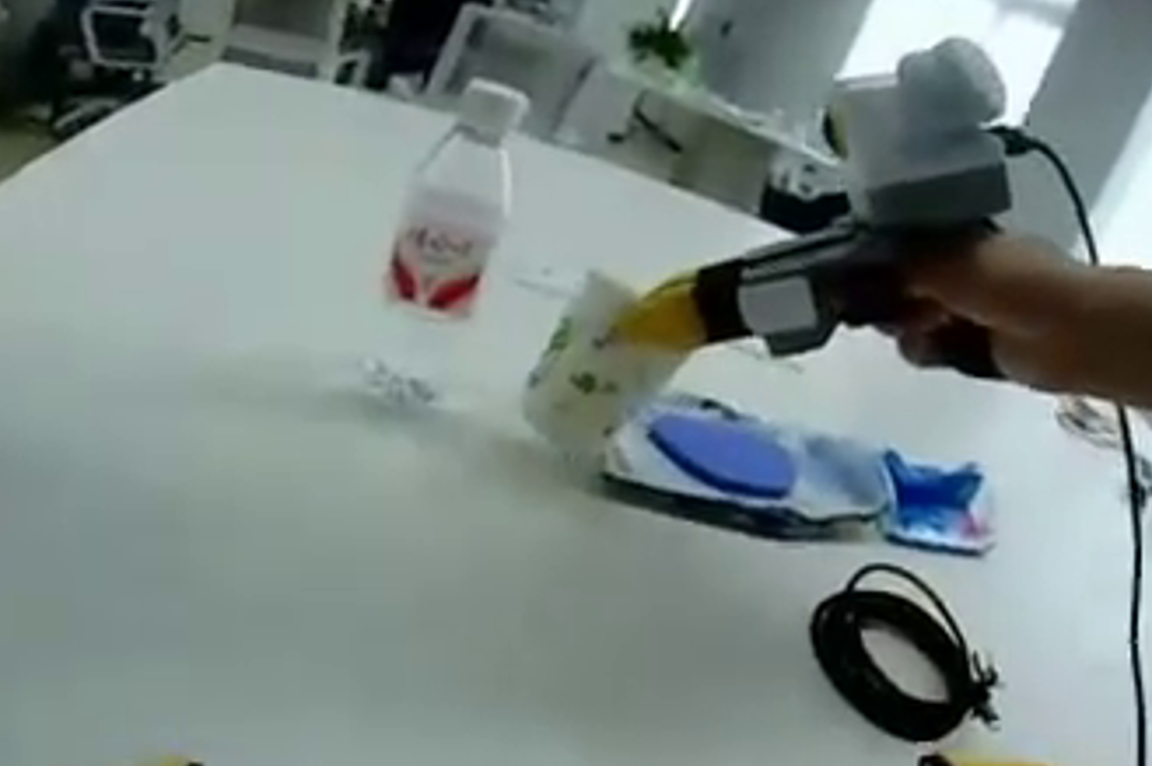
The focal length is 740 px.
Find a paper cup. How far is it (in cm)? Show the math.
Location: (590, 383)
Edges: (549, 339), (648, 405)
Size in the image = √((648 − 549)² + (405 − 339)²) = 119 px
True size ≈ 5.8 cm
Depth = focal length × true size ÷ size in the image = 740 × 5.8 ÷ 119 = 36.1 cm
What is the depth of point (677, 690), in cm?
30.7
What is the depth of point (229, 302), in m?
0.427
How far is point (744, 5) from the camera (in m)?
5.194
